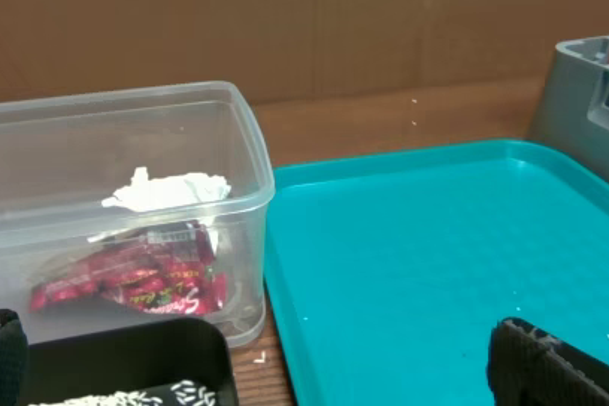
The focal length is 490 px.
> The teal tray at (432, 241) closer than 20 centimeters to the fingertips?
Nope.
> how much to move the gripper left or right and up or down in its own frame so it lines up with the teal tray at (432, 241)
13.4 centimeters right, 14.6 centimeters down.
